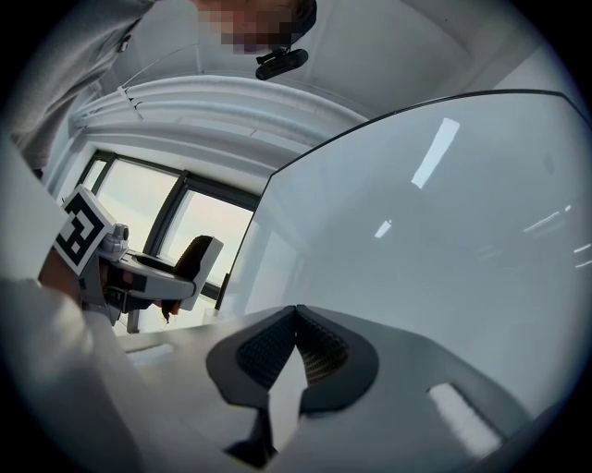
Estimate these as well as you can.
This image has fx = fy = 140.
nearer of the spot at (313, 294) and the spot at (279, 281)	The spot at (313, 294)
nearer of the eraser at (207, 263) and the spot at (305, 103)	The eraser at (207, 263)
nearer of the spot at (171, 219) and the spot at (318, 238)	The spot at (318, 238)
